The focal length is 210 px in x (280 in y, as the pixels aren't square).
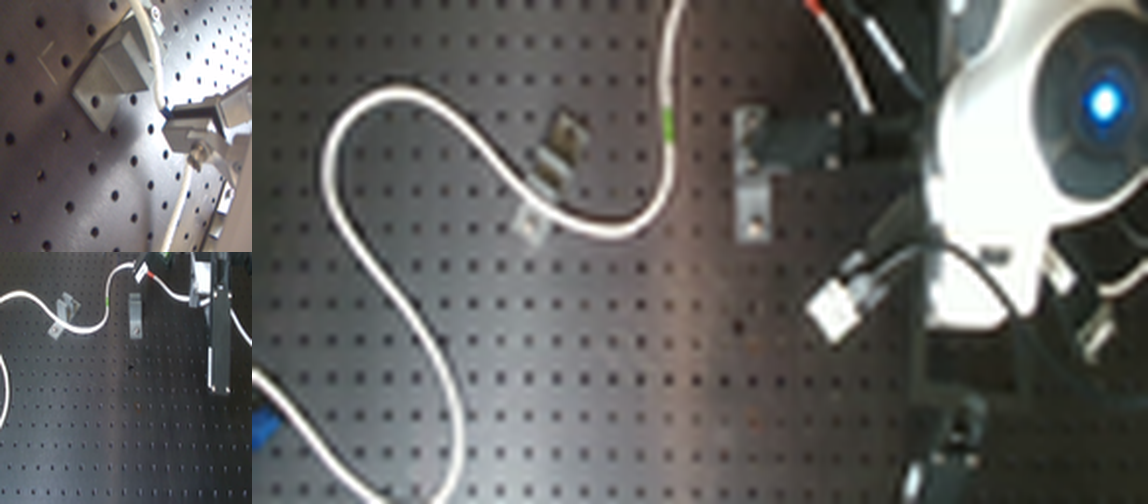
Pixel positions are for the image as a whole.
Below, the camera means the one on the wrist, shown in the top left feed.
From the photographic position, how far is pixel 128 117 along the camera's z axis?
0.149 m

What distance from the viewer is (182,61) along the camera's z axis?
18.5 centimetres

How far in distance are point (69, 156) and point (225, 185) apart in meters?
0.203

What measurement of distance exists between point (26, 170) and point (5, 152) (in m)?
0.015

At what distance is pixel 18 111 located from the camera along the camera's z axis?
10.4cm

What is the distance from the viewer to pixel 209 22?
0.710 ft

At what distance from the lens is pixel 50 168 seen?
0.115m

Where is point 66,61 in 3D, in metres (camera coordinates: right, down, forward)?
(-0.041, -0.033, 0.131)

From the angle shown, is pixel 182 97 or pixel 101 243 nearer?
pixel 101 243

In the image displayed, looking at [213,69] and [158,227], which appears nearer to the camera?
[158,227]

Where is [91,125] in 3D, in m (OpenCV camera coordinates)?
(-0.023, -0.001, 0.132)

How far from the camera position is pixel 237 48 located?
0.264 metres

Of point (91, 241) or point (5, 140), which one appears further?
point (91, 241)

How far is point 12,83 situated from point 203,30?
0.192 meters

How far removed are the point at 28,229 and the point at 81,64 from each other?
83 mm

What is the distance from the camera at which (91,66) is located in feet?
0.415

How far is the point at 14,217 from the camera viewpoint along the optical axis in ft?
0.352
